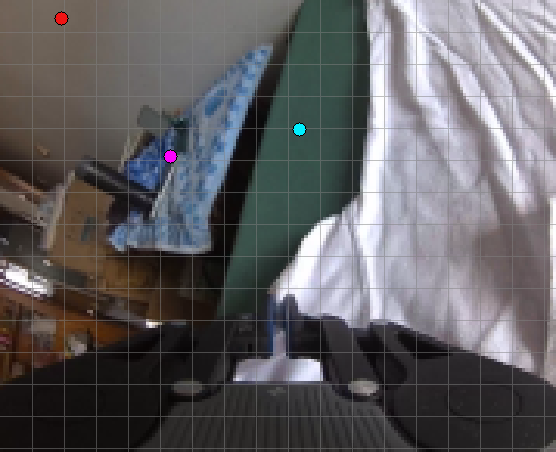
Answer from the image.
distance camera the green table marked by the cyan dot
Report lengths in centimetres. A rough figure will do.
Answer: 30
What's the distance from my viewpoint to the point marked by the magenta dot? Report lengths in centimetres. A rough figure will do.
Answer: 70
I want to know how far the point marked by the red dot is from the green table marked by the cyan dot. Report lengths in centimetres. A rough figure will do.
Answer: 82
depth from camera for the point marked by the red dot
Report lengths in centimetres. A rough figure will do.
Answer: 51
